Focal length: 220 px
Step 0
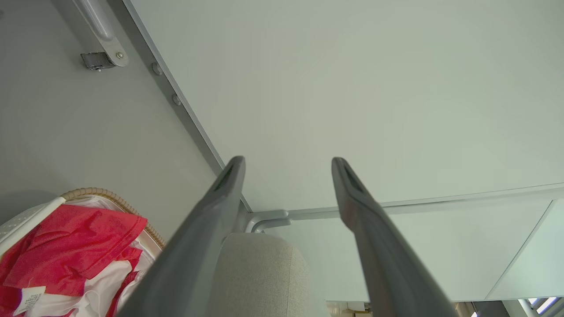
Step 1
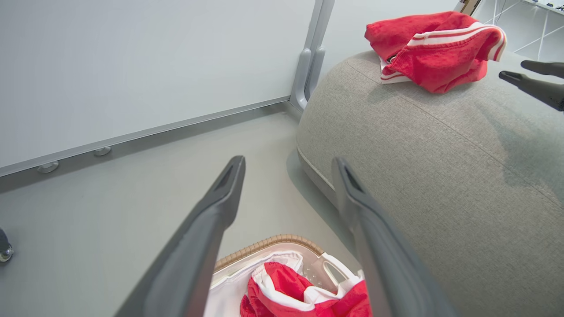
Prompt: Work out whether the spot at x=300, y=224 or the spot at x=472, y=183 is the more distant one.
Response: The spot at x=300, y=224.

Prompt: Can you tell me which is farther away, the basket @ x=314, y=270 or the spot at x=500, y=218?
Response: The basket @ x=314, y=270.

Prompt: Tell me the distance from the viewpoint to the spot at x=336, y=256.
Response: 489mm.

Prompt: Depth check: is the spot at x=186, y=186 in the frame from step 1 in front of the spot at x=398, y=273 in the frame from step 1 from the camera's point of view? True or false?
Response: False.

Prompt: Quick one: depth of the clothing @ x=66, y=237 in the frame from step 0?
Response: 300mm.

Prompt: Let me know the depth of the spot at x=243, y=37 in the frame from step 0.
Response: 555mm.

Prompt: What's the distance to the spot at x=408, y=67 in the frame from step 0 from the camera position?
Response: 540mm.

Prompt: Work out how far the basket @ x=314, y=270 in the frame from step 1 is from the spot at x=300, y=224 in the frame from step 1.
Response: 190mm.

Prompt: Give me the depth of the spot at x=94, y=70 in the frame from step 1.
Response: 388mm.

